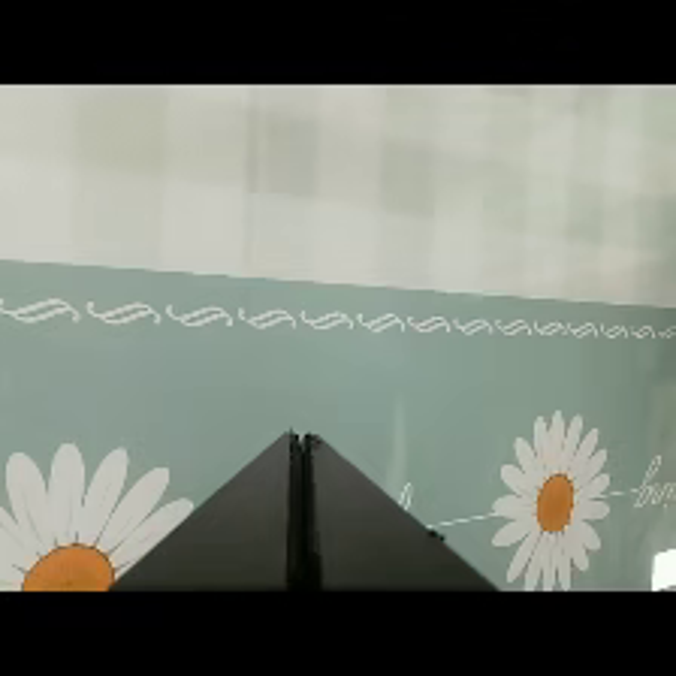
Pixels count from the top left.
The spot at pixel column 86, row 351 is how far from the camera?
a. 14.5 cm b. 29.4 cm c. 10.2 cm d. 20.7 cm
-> b.
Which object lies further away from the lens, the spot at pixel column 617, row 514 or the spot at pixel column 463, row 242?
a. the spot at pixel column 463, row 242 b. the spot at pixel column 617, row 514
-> b.
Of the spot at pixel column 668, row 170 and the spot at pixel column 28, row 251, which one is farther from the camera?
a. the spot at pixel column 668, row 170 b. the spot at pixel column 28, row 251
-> a.
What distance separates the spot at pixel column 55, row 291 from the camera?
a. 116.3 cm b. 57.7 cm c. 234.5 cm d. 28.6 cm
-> d.
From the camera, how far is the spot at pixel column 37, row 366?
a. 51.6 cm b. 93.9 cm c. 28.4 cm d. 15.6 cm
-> c.
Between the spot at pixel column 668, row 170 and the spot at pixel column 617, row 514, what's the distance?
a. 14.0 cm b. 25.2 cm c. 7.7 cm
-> b.
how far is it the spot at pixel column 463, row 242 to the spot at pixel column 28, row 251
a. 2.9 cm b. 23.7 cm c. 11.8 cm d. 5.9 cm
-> b.
